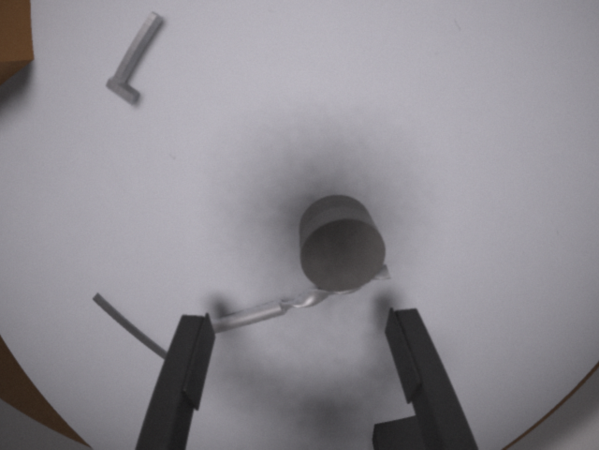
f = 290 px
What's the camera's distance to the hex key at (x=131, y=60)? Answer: It's about 0.084 m away.
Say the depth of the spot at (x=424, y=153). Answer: 0.108 m or so.
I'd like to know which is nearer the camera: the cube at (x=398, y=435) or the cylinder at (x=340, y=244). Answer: The cylinder, it seems.
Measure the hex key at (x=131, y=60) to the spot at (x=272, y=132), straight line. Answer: I'd say 0.063 m.
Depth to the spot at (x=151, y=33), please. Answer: That's 0.081 m.
